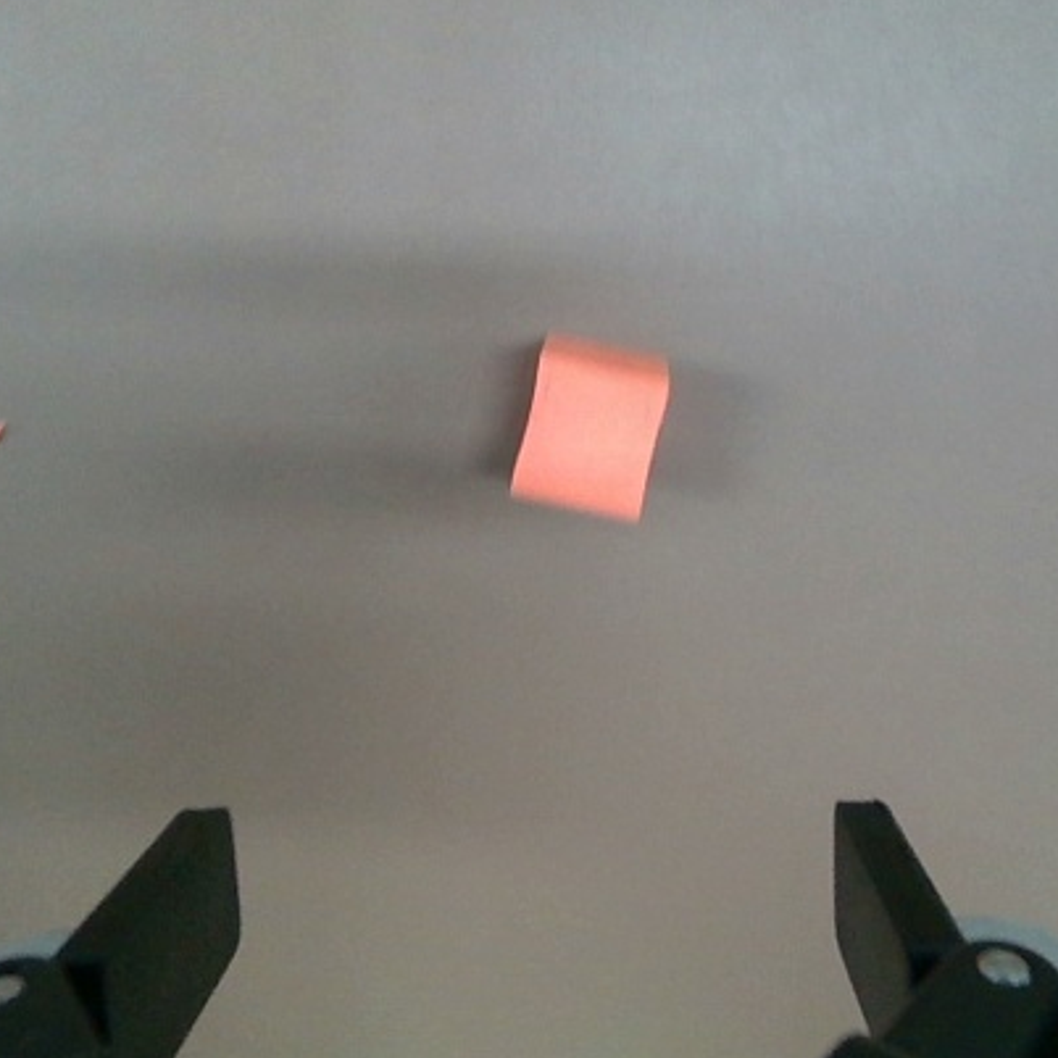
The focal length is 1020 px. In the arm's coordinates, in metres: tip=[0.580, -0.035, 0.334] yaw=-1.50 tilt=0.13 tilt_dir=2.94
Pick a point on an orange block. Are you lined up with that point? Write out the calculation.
Orange block: pixel (601, 396)
Where the gripper would land: (596, 425)
Offset right in the image ≈ 0.003 m
Offset up in the image ≈ 0.013 m
Image right, in the arm's axes = (cos(yaw), sin(yaw)) = (cos(-1.50), sin(-1.50)) = (0.071, -0.997)
Image up, in the arm's axes = (-sin(yaw), cos(yaw)) = (0.997, 0.071)
Move = offset right × image right + offset up × image up = 0.003 × (0.071, -0.997) + 0.013 × (0.997, 0.071) = (0.013, -0.002) m
New position = tip + move = (0.580, -0.035) + (0.013, -0.002) = (0.593, -0.037) m
Distance to move = √(0.013² + (-0.002)²) = 0.013 m
Lined up (within 0.02 m)? 0.013 < 0.02, so yes
